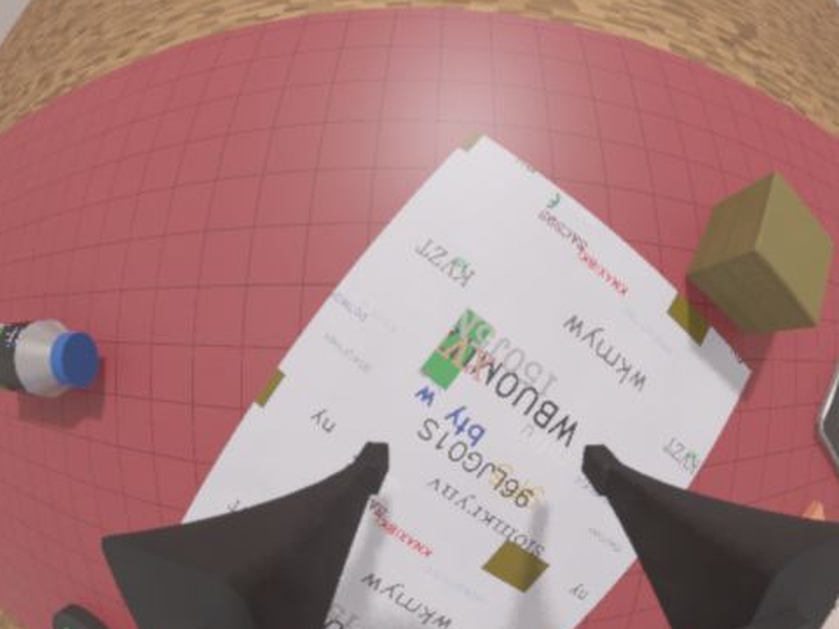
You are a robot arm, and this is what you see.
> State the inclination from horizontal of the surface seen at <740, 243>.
approx. 90°
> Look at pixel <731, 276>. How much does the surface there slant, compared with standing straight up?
approx. 0°
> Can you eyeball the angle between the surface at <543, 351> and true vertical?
approx. 90°
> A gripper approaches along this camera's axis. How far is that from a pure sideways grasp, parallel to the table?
approx. 82°
